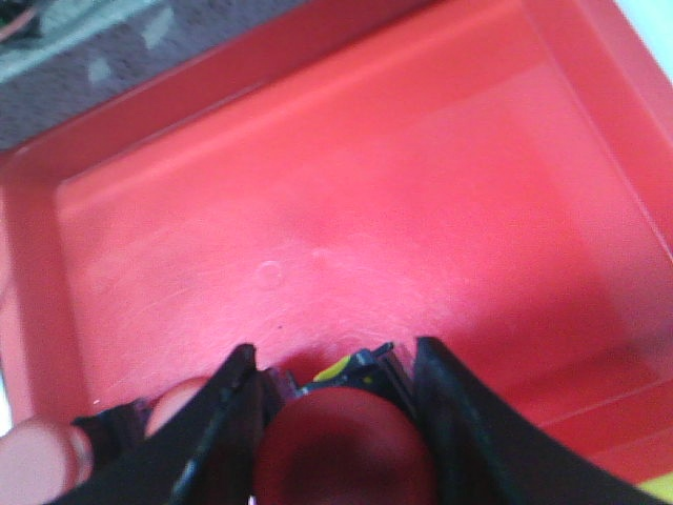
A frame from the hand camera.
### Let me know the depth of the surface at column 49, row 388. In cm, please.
26.3 cm

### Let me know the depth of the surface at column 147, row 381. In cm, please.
27.2 cm

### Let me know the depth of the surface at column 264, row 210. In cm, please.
28.0 cm

